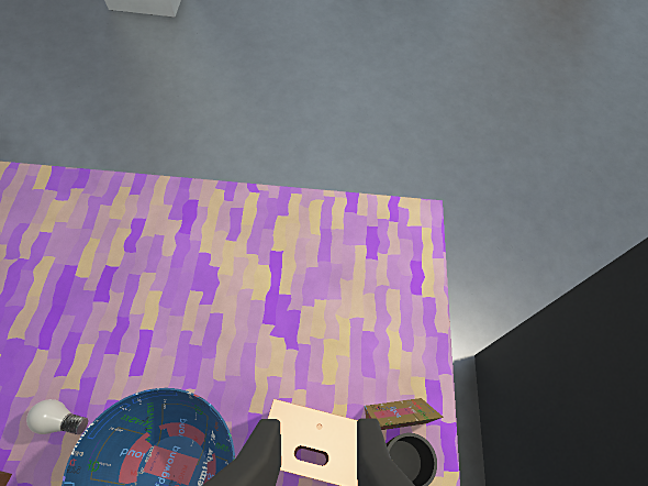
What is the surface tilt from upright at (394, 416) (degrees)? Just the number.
22

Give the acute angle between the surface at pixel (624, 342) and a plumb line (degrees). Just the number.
0

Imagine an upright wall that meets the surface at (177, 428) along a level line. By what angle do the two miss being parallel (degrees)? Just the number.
40

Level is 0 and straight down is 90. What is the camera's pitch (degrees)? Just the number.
61

